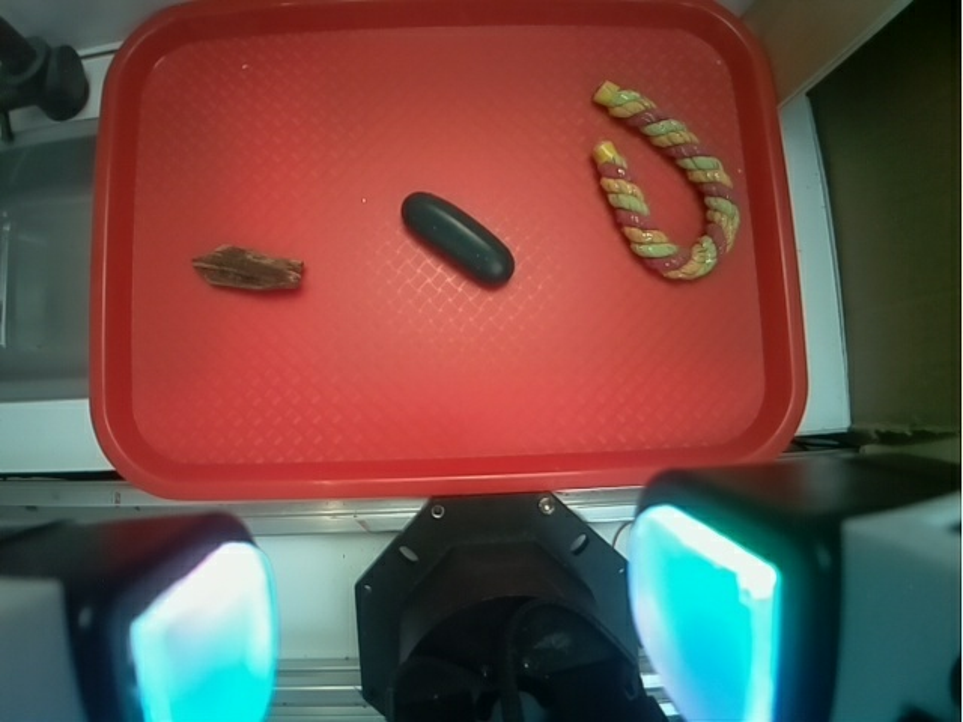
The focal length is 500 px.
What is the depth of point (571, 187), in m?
0.295
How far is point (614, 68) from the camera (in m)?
0.300
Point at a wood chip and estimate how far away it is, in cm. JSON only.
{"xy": [249, 268], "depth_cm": 27.6}
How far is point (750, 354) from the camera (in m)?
0.292
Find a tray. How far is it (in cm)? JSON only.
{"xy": [452, 390], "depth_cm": 28.7}
